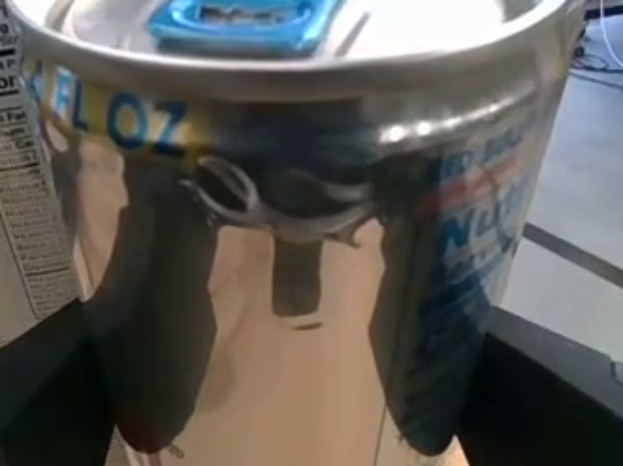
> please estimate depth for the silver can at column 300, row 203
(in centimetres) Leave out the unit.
5.7
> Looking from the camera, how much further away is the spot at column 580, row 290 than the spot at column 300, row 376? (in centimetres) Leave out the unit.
161.3
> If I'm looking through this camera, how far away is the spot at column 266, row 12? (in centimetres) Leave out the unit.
6.5
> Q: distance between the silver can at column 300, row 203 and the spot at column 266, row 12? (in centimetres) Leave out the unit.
2.3
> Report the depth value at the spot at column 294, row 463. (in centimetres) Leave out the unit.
7.7
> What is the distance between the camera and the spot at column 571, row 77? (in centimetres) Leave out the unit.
269.4
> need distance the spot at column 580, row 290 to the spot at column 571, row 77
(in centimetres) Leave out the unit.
135.3
